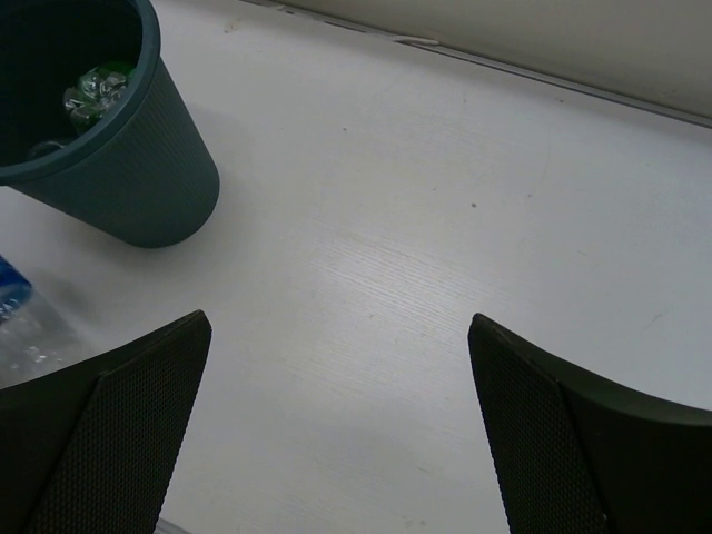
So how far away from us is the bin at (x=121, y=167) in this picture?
15.3 inches
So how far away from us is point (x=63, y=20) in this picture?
17.3 inches
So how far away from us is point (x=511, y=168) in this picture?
22.7 inches
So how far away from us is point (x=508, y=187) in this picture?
22.4 inches
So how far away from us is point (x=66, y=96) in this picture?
14.8 inches
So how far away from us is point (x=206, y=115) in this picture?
24.9 inches
